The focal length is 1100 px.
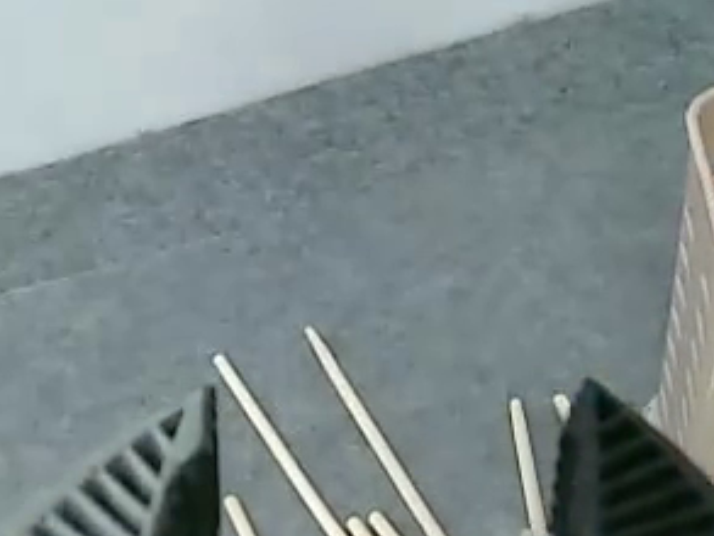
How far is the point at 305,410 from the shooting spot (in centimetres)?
45.8

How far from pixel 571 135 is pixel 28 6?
0.278m

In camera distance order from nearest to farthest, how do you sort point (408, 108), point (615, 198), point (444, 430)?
point (444, 430), point (615, 198), point (408, 108)

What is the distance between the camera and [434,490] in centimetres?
42.8

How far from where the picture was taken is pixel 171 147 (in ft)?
1.916

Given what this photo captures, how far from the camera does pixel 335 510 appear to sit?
1.397ft

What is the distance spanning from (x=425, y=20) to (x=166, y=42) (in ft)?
0.473

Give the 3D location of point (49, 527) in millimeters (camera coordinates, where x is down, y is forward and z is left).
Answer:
(25, 103, 29)

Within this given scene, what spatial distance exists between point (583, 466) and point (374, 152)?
45.6 cm

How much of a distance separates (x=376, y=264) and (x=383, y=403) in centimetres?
7.8

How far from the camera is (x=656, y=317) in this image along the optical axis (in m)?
0.474

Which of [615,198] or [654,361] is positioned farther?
[615,198]

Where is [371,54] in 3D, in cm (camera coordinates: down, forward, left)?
(-11.9, 61.2, -0.8)

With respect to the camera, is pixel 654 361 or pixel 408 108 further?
pixel 408 108

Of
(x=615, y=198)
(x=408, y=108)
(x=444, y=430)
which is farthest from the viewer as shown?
(x=408, y=108)

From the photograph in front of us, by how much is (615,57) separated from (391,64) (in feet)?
0.396

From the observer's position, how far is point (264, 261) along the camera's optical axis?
0.519m

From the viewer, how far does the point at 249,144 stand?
579 millimetres

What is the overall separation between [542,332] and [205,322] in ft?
0.489

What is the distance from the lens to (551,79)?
595mm

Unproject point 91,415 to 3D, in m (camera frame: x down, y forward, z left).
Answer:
(0.063, 0.468, 0.114)

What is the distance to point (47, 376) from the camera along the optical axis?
485 millimetres

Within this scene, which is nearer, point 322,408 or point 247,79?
point 322,408
